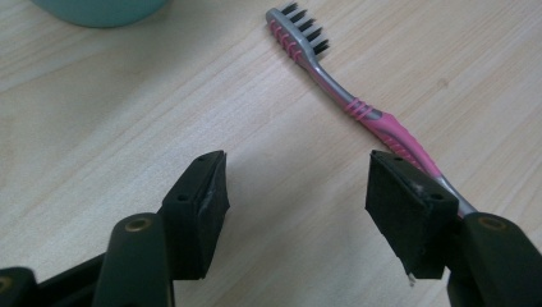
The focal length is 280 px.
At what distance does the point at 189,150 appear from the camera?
0.395ft

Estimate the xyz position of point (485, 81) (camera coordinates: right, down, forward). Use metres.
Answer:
(0.118, -0.040, 0.152)

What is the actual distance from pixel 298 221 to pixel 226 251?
1.31 inches

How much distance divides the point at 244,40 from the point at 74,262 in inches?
4.66

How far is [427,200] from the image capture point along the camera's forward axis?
6.7 centimetres

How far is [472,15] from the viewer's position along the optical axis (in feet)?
0.517

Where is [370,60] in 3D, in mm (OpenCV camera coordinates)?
(51, -48, 142)

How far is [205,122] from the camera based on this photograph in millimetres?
123

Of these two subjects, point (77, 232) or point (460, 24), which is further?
point (460, 24)

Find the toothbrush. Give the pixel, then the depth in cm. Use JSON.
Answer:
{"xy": [358, 110], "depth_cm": 12.7}

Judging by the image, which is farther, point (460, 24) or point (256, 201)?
point (460, 24)

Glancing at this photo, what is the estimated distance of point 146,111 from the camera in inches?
4.72

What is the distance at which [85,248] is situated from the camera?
108 mm

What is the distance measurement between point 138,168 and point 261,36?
0.271 ft

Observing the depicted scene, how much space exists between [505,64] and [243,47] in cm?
14.8

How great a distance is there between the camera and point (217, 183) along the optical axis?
0.087 meters

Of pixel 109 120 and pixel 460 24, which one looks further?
pixel 460 24

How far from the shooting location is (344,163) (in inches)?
5.15
